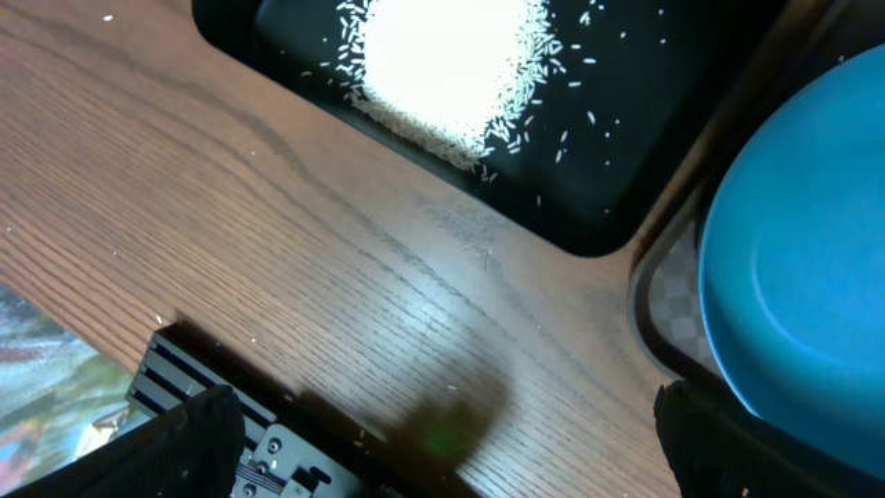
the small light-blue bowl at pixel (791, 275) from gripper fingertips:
237 mm
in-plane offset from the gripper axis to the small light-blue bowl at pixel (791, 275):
186 mm right / 46 mm down
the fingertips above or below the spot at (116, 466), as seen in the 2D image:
above
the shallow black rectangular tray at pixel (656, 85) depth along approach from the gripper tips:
186 mm
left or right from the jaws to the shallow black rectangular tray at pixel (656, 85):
right
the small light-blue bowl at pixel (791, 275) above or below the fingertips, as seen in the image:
above
